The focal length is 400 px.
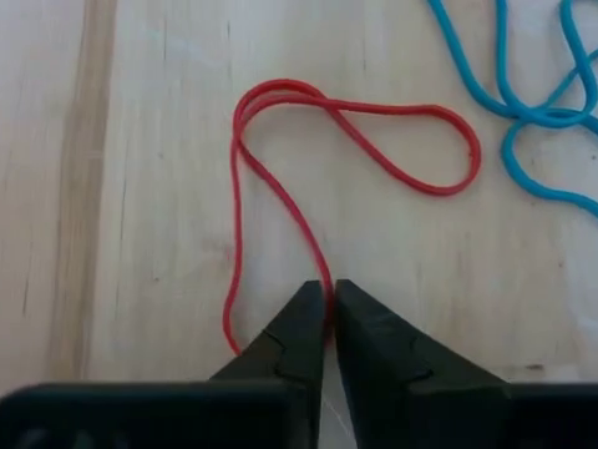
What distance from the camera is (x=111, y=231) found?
0.106 meters

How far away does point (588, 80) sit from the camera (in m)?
0.134

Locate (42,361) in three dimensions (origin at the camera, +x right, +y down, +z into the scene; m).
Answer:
(-0.062, 0.033, 0.096)

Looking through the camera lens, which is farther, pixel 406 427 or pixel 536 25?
pixel 536 25

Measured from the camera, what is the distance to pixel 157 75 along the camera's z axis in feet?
0.394

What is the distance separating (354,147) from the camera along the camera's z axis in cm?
12.2

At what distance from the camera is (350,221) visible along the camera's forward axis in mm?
116

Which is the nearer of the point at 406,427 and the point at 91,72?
the point at 406,427

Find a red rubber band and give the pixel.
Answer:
[290, 207]

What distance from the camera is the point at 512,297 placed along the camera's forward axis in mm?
115

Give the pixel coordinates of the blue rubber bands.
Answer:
[569,112]

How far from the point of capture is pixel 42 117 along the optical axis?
112 mm

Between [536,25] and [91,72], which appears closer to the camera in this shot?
[91,72]

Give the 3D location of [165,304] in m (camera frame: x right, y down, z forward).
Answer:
(-0.035, 0.021, 0.103)

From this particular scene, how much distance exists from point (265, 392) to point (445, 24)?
0.140 m

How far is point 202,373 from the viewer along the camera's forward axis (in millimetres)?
100

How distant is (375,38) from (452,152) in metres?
0.046

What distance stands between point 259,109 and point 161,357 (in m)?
0.074

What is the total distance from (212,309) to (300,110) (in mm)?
64
